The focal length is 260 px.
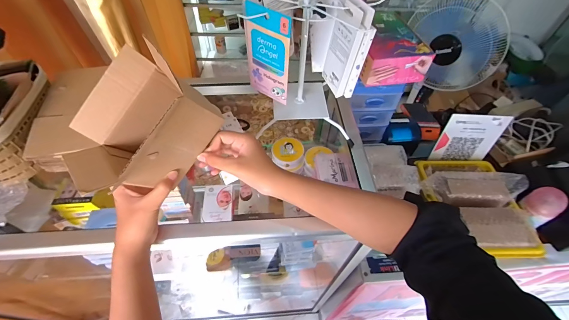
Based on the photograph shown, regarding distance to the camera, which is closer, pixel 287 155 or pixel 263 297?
pixel 287 155

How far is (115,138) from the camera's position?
36.1 cm

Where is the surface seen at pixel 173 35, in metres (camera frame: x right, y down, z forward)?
(-0.605, -0.680, 1.451)

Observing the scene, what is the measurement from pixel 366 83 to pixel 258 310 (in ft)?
3.53

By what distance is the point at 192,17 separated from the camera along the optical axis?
192.6 centimetres

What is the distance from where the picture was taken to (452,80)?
5.861 ft

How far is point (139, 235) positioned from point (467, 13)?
1.42 metres

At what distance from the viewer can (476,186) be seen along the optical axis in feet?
2.03

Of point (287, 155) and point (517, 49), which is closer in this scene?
point (287, 155)

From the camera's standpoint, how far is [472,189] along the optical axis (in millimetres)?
617

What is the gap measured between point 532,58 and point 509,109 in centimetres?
170.3

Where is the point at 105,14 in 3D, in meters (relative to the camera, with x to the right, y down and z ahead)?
(-0.664, -0.539, 0.985)

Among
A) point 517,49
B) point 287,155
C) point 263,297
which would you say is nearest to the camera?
point 287,155

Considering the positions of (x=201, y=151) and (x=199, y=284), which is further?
(x=199, y=284)

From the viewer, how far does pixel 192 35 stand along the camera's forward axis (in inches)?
71.38

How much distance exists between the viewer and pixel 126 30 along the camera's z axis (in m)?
1.05

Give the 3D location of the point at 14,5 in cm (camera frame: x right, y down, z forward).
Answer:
(-65.9, -37.7, 64.7)

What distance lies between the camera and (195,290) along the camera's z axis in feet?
4.12

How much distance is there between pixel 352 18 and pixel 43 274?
751mm

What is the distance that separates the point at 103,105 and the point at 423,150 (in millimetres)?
829

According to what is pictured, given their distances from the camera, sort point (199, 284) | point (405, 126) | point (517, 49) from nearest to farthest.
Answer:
point (405, 126) → point (199, 284) → point (517, 49)

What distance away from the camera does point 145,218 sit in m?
0.35

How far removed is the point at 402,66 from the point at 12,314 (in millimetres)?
1252
